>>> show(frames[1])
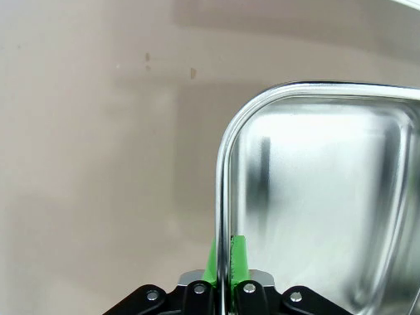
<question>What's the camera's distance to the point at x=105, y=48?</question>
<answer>34.5 cm</answer>
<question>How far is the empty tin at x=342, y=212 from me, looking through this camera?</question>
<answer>21.6 cm</answer>
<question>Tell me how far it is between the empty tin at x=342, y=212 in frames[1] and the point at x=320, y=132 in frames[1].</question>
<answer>6.7 cm</answer>
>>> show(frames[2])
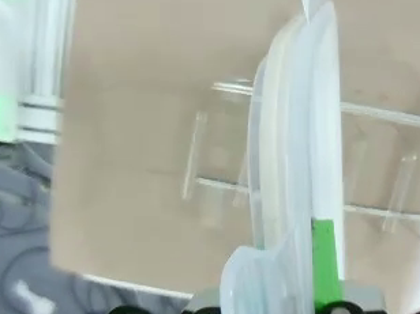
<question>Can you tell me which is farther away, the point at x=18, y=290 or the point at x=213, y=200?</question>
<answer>the point at x=18, y=290</answer>
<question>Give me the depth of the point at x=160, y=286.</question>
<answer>48.1 cm</answer>
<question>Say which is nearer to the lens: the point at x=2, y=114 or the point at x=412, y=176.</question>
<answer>the point at x=412, y=176</answer>
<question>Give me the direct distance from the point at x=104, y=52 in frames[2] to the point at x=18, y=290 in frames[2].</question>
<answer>132.7 cm</answer>
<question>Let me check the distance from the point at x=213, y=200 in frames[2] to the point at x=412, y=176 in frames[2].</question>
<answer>18.4 cm</answer>
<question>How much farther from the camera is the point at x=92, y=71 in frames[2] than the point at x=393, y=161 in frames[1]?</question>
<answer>22.6 cm</answer>
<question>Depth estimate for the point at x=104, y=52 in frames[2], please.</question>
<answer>42.9 cm</answer>
